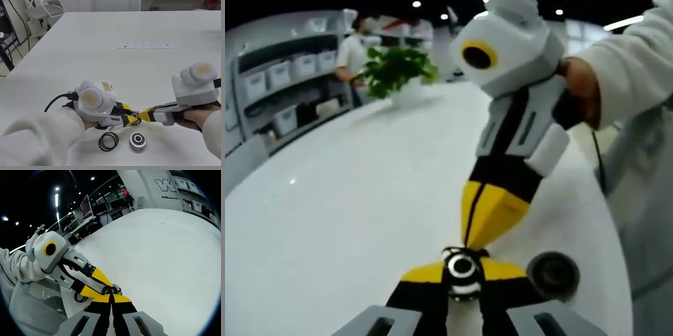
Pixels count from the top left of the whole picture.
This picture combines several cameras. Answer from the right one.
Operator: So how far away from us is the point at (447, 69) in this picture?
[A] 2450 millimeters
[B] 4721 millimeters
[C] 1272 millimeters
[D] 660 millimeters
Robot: B
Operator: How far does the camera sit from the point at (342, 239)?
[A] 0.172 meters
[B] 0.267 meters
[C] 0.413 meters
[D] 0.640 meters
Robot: A
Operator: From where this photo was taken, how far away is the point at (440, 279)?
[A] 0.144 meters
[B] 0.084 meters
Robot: B
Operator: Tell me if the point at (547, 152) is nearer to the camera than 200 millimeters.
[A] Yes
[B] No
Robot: A
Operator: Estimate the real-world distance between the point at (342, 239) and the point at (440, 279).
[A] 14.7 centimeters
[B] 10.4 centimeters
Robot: A
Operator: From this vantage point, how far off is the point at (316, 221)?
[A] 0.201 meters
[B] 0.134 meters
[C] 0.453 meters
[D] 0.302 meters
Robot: A
